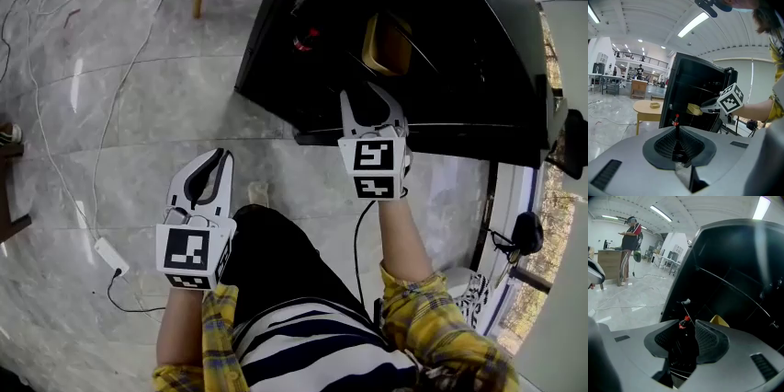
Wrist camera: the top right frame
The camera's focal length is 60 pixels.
(1) What is the depth value of the point at <725, 93>? Measure in cm. No need to be exact. Spell it out.
Solution: Nineteen centimetres.
(2) nearer the camera? the point at <683, 50> or the light wooden table at <648, 108>
Solution: The light wooden table at <648, 108>.
(3) Camera-to-point at <674, 62> range? Measure in cm. No need to be exact. Spell it out.
Solution: Twenty-nine centimetres.
(4) What's the range from the camera to the point at <633, 121>? Measure in cm. No need to be exact. Spell it out.
Solution: Eighty-one centimetres.
(5) The light wooden table at <648, 108> to the point at <691, 88>, how far? Measure in cm. No need to be exact. Spell it out.
Solution: Sixty-five centimetres.
(6) Camera-to-point at <691, 88> range? Measure in cm. No need to be exact. Spell it out.
Solution: Sixty centimetres.
